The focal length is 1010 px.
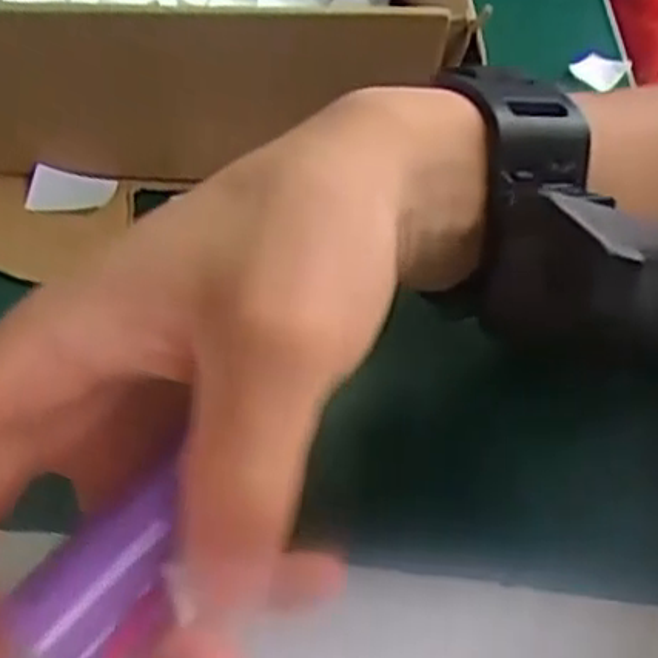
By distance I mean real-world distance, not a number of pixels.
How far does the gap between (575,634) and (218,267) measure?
5.17 inches

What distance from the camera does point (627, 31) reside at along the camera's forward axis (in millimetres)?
1208

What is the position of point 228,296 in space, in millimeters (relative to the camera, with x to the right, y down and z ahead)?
(-19, -6, 192)

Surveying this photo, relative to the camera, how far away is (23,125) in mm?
345

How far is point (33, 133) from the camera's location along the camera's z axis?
1.142 ft

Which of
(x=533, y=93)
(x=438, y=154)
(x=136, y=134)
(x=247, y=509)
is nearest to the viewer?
(x=247, y=509)

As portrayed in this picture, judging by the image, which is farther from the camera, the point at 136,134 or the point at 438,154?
the point at 136,134

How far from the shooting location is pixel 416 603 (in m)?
0.252

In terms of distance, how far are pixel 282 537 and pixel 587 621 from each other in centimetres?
10.5

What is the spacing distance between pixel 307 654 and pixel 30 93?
20.5 cm

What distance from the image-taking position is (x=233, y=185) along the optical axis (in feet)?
0.683

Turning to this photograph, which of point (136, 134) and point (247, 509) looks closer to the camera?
point (247, 509)

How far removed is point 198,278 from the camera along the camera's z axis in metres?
0.195

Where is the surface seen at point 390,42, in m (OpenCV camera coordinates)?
(0.021, -0.096, 0.335)

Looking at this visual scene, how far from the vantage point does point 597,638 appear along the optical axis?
9.95 inches

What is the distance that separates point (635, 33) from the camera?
1214 mm

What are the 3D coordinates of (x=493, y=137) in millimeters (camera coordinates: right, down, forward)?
(41, -48, 254)

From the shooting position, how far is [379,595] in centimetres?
25.1

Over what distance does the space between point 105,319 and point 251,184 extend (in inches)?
1.67

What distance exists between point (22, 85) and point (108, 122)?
0.031 meters

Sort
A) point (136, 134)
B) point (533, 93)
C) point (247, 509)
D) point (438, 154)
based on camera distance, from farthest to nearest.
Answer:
point (136, 134), point (533, 93), point (438, 154), point (247, 509)

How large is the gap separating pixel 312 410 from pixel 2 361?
2.36 inches
